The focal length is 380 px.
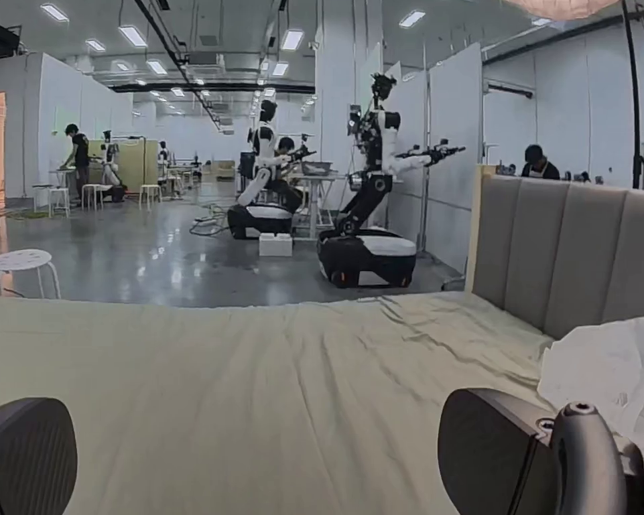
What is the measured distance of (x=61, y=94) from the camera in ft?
17.706

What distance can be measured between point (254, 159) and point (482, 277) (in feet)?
10.992

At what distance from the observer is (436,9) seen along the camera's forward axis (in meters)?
6.417

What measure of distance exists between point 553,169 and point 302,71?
4964 millimetres

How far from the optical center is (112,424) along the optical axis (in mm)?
455

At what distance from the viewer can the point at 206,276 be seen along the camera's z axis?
277.7cm

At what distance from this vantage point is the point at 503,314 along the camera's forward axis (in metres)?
0.928

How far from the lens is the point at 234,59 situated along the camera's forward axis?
6821 millimetres

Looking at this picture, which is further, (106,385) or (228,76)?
(228,76)

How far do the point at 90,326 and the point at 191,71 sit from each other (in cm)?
730.3

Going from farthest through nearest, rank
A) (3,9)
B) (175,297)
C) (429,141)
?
1. (3,9)
2. (429,141)
3. (175,297)

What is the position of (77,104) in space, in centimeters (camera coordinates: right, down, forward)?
(-460.1, -286.7, 579.1)

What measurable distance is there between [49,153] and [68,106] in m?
1.036

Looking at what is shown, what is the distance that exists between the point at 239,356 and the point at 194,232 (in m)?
3.846

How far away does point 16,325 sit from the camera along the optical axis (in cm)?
67.3

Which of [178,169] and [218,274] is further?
[178,169]

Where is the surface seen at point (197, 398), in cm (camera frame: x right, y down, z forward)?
(-18.9, 22.6, 55.4)

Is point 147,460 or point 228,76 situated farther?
point 228,76

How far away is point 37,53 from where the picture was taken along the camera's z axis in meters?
4.753

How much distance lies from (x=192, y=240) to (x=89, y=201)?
3111 mm

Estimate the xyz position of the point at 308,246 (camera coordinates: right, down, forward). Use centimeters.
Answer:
(-13.4, -11.4, 387.8)

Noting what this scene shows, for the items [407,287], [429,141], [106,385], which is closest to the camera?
[106,385]

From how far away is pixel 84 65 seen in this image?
586.5cm
